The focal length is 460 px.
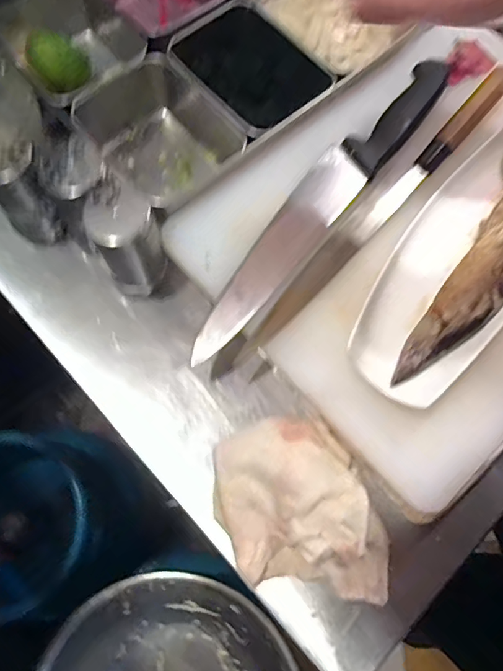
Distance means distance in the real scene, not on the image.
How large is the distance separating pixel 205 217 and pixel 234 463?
7.89 inches

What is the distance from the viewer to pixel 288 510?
0.325 m

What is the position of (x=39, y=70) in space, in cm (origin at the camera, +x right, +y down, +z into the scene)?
(-19.5, -24.3, 42.3)

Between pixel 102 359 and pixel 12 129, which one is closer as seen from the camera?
pixel 12 129

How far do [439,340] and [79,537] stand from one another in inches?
20.21

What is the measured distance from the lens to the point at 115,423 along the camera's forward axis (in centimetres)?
38.0

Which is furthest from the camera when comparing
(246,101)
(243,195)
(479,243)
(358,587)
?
(246,101)

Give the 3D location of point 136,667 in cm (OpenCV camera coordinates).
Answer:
(-13.7, 39.6, 55.0)

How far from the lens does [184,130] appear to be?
1.484ft

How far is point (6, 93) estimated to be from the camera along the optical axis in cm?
36.4

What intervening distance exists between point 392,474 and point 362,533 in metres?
0.046

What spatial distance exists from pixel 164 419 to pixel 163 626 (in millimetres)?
322

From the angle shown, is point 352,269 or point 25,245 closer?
point 352,269

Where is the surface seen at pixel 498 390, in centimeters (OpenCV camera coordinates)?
(18.5, 4.1, 34.5)

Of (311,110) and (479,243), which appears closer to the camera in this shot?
(479,243)

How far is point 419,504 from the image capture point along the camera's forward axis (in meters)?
0.318

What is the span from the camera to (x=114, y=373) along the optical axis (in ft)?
1.313

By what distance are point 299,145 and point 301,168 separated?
0.068ft

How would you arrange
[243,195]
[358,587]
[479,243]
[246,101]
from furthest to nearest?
[246,101] → [243,195] → [479,243] → [358,587]

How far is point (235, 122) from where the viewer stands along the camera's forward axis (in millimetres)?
398

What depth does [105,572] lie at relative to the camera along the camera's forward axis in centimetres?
64.5

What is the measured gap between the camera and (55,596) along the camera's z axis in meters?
0.626

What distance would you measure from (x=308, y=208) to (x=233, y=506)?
0.246 m
